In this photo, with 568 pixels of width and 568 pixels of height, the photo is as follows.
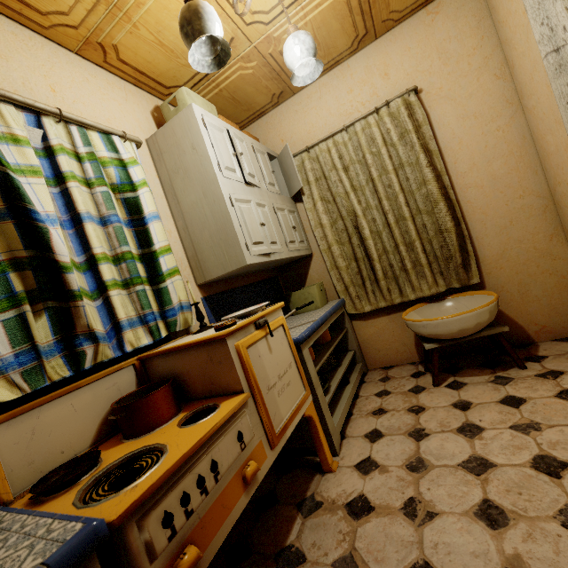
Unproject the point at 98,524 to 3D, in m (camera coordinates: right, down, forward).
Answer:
(-0.41, 0.53, 0.62)

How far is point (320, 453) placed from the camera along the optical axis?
171 centimetres

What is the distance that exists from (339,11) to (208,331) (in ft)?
8.15

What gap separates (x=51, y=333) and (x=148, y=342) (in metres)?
0.43

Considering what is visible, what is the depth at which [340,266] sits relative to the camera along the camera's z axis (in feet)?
9.36

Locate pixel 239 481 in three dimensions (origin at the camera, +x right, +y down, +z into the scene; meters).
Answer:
(-0.17, 0.74, 1.06)

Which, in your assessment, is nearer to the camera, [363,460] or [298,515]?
[298,515]

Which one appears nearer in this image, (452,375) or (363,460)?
(363,460)

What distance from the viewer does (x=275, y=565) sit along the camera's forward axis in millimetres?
1255

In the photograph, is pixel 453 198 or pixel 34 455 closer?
pixel 34 455

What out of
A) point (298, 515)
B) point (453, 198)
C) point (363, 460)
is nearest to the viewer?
point (298, 515)

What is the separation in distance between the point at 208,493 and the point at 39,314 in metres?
0.98

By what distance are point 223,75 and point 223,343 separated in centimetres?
226

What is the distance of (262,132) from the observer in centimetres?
309

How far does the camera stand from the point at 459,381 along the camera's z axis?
220 cm

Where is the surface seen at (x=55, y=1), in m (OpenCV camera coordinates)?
(-1.18, -1.46, 1.47)

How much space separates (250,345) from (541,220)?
2493 mm

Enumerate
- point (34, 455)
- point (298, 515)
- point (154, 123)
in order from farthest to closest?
1. point (154, 123)
2. point (298, 515)
3. point (34, 455)

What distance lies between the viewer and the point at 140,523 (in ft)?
2.40

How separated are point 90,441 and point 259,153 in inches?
94.2

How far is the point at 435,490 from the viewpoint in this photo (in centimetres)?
135

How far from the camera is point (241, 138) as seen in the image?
7.58ft

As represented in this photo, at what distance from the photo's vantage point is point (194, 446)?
91cm
